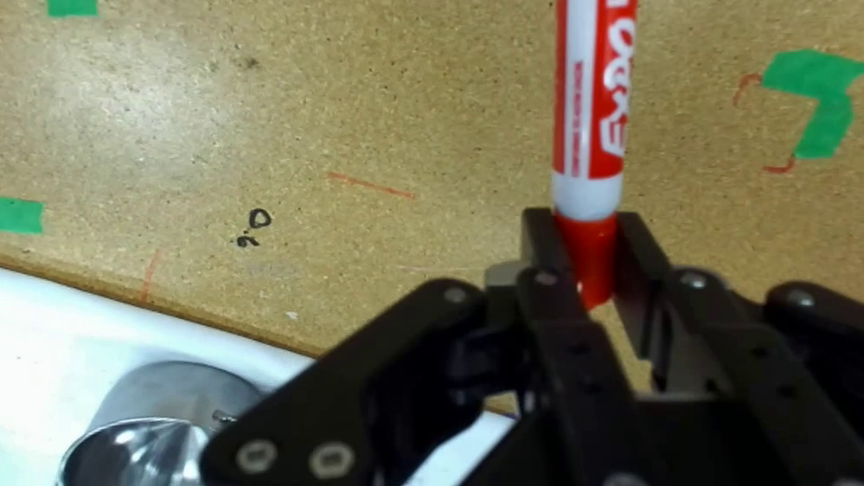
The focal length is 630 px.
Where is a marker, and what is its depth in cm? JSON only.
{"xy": [598, 37], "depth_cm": 13.6}
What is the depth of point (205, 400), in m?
0.382
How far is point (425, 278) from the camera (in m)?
0.405
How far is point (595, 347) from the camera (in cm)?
9.8
